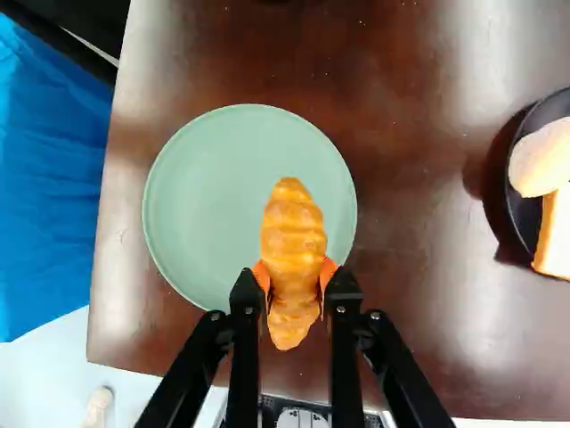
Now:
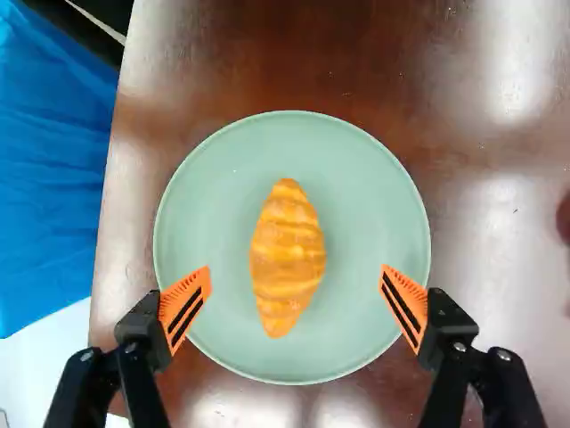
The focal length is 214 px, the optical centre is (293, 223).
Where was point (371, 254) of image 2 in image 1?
hidden
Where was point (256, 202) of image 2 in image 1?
[222, 179]
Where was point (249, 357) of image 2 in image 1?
[221, 304]
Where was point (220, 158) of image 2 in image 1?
[192, 145]
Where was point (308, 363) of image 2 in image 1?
hidden
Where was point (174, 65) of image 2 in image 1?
[157, 80]
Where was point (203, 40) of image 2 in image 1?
[179, 61]
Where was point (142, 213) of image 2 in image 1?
[132, 193]
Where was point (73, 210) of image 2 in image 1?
[70, 220]
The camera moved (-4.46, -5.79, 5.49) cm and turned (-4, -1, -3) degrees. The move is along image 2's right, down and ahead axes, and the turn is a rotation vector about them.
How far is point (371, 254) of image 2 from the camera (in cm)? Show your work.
In image 1: hidden, so can't triangulate
Estimated depth ≈ 20.6 cm
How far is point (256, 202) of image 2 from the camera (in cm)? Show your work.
In image 1: (222, 179)
Lens distortion: small
Corrected for the turn = (222, 179) rotated by (4, 1, 3) degrees = (228, 160)
Parallax in y = 160 − 202 = -42 px
Pixels from centre = 160 − 223 = -63 px
Depth = (focal length × move down − pixels from centre × move ahead) / parallax = (214 × (-5.79) − (-63) × 5.49) / (-42) = (-1239.06 − (-345.87)) / (-42) = -893.19 / (-42) = 21.3 cm
